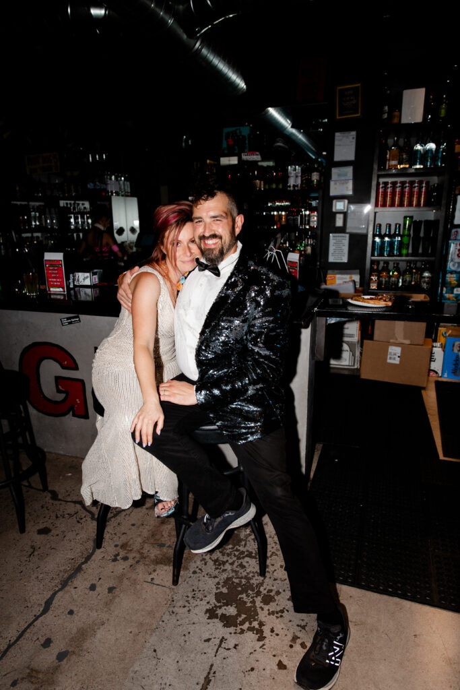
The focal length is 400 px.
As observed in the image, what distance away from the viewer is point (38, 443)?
2.96 metres

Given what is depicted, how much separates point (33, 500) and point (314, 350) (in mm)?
1961

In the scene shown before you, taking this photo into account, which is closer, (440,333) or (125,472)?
(125,472)

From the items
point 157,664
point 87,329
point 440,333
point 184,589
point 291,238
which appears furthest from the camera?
point 291,238

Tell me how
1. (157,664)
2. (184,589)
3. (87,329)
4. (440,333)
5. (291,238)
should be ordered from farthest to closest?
(291,238) > (440,333) > (87,329) > (184,589) > (157,664)

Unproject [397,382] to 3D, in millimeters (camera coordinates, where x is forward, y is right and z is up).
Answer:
(4156, 1751, -390)

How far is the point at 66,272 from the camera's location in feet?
9.68

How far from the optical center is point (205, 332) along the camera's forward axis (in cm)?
157

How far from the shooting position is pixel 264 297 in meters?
1.53

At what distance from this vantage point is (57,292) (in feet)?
9.84

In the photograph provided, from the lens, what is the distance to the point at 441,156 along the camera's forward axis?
4.27 meters

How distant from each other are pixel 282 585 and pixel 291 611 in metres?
0.13

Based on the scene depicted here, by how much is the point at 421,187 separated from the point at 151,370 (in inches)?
164

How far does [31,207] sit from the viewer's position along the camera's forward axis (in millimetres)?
7227

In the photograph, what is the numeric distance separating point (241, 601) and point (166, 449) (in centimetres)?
78

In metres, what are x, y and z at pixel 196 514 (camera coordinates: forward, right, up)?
(2.32, -0.19, -0.99)

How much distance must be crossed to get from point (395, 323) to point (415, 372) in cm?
55

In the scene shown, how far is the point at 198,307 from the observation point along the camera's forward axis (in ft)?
5.42

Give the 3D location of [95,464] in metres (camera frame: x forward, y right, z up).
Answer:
(2.03, -0.69, -0.61)

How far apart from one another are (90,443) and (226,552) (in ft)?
4.24

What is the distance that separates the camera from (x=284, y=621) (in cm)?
167

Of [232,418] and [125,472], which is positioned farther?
[125,472]

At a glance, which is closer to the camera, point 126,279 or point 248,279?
point 248,279
